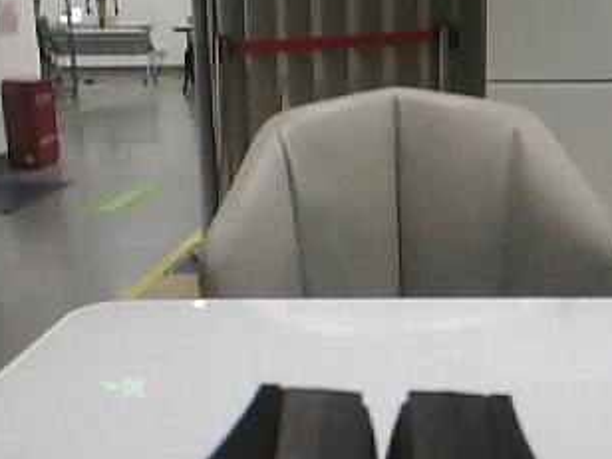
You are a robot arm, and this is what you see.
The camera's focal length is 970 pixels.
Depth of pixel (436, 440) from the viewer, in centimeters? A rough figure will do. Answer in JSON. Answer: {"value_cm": 10}
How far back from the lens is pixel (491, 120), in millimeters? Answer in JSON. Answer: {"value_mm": 1191}
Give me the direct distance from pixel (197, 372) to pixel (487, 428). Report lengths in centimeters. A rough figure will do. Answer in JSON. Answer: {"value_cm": 69}
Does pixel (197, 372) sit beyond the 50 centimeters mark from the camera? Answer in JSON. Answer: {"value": true}
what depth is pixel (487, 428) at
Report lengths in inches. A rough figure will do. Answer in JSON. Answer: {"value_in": 4}
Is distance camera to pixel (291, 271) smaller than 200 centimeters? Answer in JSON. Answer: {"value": true}
